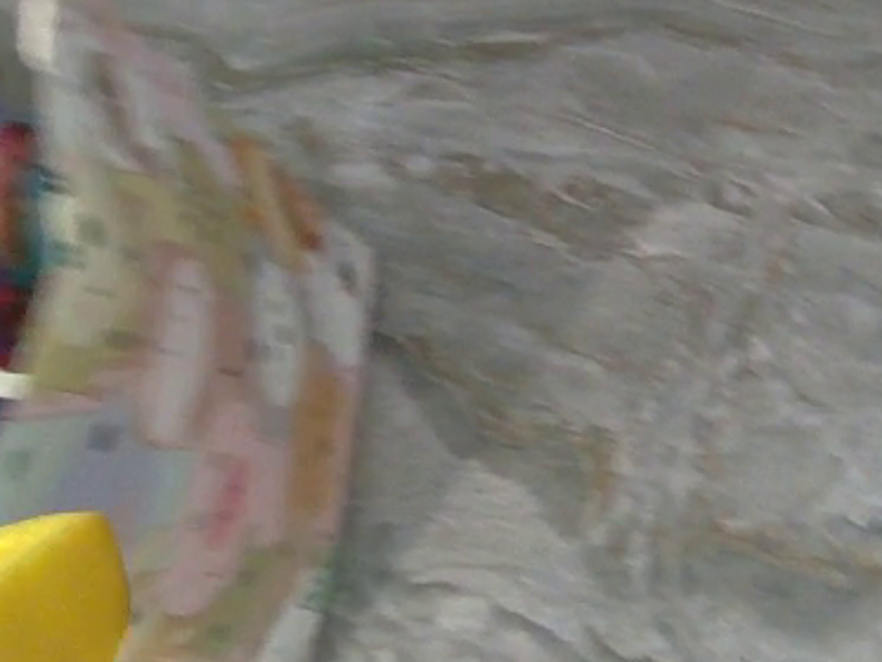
Operator: How far are the tips of the gripper jaws from the bag at pixel column 180, row 381 (cm)? Just the number.
Robot: 18
